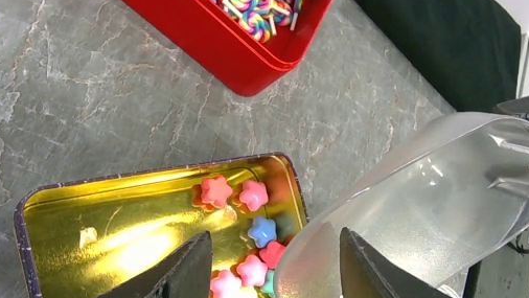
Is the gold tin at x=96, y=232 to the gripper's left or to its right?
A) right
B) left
B)
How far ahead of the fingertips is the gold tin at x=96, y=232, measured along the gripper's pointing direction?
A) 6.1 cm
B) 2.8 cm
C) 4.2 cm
A)
